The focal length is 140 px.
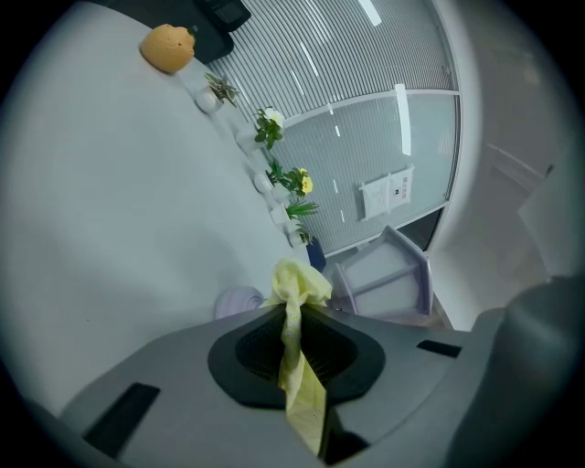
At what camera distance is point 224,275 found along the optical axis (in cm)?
13.7

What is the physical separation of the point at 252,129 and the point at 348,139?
2.112ft

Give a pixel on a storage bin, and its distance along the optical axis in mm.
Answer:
(384,278), 77 mm

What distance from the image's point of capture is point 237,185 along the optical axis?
0.832ft

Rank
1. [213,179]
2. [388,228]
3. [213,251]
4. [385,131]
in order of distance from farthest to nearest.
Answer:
[385,131] > [213,179] > [213,251] > [388,228]

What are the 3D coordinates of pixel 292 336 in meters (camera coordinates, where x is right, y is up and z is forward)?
(0.002, -0.076, 0.091)

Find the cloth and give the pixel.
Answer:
(295, 366)

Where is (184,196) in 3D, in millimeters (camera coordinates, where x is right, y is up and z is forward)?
(-111, 42, 121)

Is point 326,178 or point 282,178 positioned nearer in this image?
point 282,178

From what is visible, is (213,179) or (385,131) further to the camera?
(385,131)

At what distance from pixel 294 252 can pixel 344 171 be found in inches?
26.77

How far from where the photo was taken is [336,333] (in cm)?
6.0

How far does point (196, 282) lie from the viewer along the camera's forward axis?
0.102 meters

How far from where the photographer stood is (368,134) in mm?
663

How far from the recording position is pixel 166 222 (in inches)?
3.66

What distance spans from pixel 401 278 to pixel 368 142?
3.182 feet

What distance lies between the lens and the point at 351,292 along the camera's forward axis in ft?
0.277

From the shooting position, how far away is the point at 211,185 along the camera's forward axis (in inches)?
6.83

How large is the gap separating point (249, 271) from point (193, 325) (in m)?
0.108
